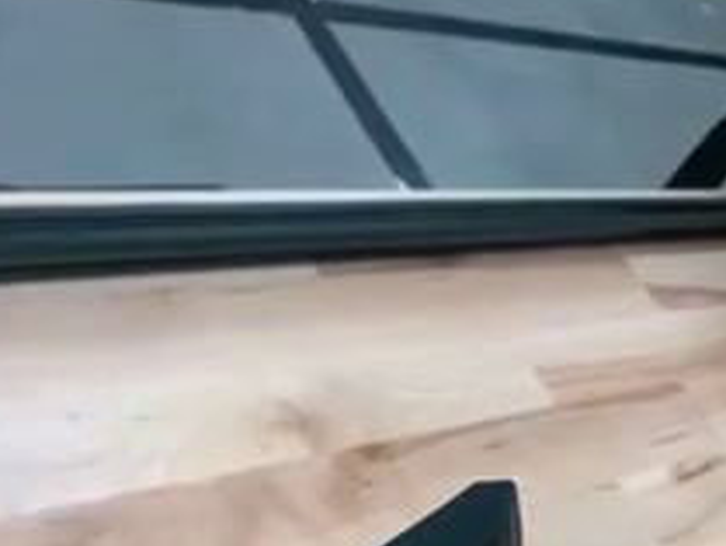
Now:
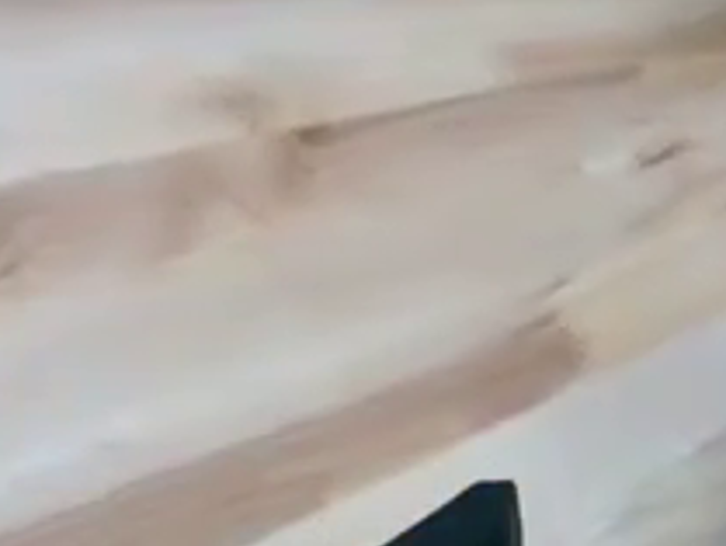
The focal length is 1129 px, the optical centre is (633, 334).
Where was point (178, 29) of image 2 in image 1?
[257, 354]
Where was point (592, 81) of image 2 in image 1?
[634, 398]
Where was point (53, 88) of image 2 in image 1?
[140, 411]
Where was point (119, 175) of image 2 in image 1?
[190, 493]
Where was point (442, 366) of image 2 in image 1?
out of view
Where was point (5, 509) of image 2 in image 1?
out of view
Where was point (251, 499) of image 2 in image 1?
out of view
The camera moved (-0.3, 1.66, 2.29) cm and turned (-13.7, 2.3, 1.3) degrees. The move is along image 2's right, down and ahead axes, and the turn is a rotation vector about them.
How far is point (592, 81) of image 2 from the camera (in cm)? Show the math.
Same point in image 1: (634, 398)
Lens distortion: small
Corrected for the turn = (634, 398) rotated by (13.7, -2.3, -1.3) degrees = (586, 126)
Shift in y = 126 - 81 = 45 px
Pixels from centre = 126 - 334 = -208 px
Depth = (focal length · move down - pixels from centre · move ahead) / shift = (1129 · 1.66 - (-208) · 2.29) / 45 = (1874.14 - (-476.32)) / 45 = 2350.46 / 45 = 52.2 cm
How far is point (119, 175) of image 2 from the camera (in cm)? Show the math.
Same point in image 1: (190, 493)
Lens distortion: small
Corrected for the turn = (190, 493) rotated by (13.7, -2.3, -1.3) degrees = (140, 233)
Shift in y = 233 - 175 = 58 px
Pixels from centre = 233 - 334 = -101 px
Depth = (focal length · move down - pixels from centre · move ahead) / shift = (1129 · 1.66 - (-101) · 2.29) / 58 = (1874.14 - (-231.29)) / 58 = 2105.43 / 58 = 36.3 cm
